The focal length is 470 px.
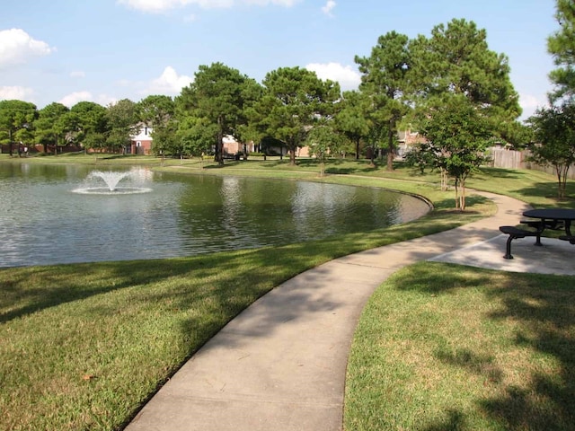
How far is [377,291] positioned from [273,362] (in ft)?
10.1

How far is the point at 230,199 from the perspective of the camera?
28.9m

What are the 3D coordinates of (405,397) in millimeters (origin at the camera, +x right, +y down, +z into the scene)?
(1090, 1678, 4367)

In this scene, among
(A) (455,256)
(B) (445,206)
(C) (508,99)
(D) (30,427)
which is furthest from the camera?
(C) (508,99)

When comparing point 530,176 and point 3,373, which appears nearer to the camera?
point 3,373

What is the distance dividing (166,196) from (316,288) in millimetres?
23653

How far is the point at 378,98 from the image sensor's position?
4409 centimetres

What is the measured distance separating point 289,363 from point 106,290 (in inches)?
164

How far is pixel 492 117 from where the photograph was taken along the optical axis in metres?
37.5

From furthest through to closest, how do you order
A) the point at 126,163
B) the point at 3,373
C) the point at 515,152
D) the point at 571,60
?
the point at 126,163 → the point at 515,152 → the point at 571,60 → the point at 3,373

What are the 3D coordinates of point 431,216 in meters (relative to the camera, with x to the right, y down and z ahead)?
(5.99, 0.06, 19.66)

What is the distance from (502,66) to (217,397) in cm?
4185

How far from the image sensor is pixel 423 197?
1157 inches

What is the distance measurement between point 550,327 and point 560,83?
1733cm

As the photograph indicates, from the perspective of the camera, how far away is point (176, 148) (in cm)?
6712

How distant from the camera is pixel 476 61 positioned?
39.0 meters

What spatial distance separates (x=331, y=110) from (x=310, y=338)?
49.8 metres

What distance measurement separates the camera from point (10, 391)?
434cm

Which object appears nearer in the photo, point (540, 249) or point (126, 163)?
point (540, 249)

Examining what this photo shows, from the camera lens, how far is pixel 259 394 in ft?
14.7

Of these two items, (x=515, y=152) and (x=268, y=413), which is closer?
(x=268, y=413)

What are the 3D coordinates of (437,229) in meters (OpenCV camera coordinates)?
(4.73, 0.44, 14.96)

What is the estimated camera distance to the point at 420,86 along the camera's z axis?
41.2 m
